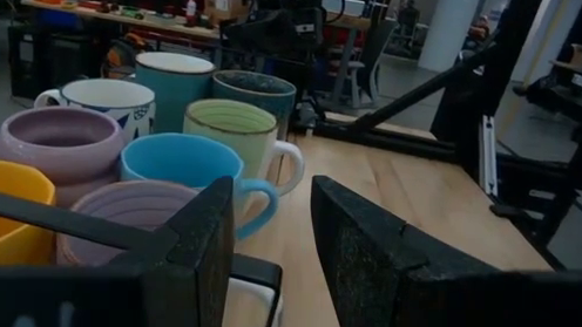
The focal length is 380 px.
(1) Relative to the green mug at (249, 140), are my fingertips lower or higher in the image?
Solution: The fingertips are lower in the image.
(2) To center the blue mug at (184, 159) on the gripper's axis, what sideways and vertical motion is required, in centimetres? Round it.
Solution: Go 6 centimetres left and 7 centimetres down.
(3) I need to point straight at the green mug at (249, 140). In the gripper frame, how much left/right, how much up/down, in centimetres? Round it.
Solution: It's 1 centimetre left and 6 centimetres down.
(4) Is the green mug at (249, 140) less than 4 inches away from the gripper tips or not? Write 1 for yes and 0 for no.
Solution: 0
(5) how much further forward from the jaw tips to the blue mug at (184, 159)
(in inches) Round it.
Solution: About 7 inches.
